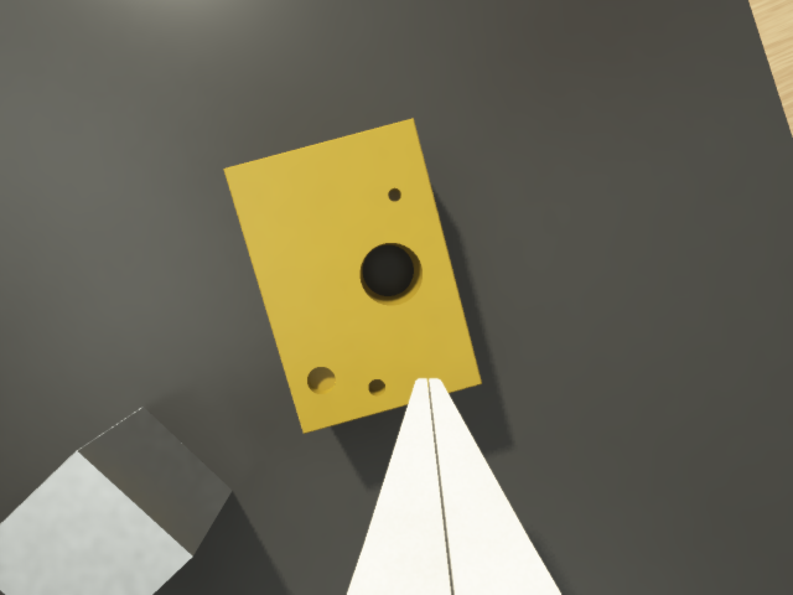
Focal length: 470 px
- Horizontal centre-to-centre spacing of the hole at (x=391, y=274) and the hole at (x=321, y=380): 5.2 cm
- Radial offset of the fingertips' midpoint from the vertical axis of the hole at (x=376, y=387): 2.2 cm
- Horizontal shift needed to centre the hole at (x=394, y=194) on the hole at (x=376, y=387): 7.9 cm
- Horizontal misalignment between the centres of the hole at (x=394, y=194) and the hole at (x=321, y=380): 8.1 cm
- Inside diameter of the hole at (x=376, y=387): 0.7 cm
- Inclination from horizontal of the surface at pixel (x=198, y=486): 90°
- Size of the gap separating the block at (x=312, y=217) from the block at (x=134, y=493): 6.2 cm
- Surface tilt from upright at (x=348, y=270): 90°
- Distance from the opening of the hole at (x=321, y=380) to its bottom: 0.6 cm
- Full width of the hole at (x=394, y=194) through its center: 0.5 cm
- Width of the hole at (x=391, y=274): 2.5 cm
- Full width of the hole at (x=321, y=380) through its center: 1.2 cm
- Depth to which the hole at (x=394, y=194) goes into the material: 0.7 cm
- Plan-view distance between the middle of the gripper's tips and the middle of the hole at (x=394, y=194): 6.2 cm
